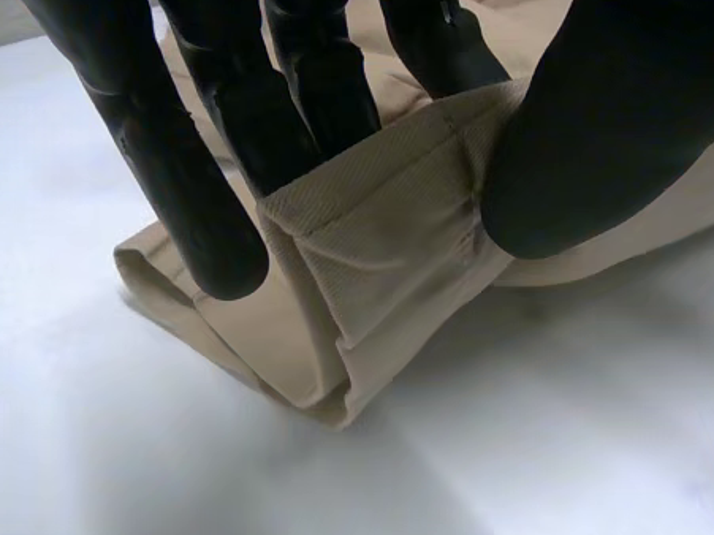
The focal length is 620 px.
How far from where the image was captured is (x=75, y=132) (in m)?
0.490

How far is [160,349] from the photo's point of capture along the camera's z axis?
298mm

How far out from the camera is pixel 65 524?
235 mm

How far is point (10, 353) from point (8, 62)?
18.03 inches

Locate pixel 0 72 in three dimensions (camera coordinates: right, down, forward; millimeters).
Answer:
(-345, -189, 625)

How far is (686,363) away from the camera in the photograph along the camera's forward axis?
0.831 ft

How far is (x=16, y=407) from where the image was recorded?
282 mm

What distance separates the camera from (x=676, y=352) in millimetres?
258

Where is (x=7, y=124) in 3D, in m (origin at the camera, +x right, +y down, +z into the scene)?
(-0.283, -0.116, 0.521)

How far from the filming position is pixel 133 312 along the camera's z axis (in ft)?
1.050

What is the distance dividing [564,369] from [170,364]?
6.95 inches

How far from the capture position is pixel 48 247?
0.373 m

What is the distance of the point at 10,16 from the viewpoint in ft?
2.270

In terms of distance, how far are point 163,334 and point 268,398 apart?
2.81 inches

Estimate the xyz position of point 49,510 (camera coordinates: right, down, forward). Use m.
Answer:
(-0.117, 0.093, 0.240)
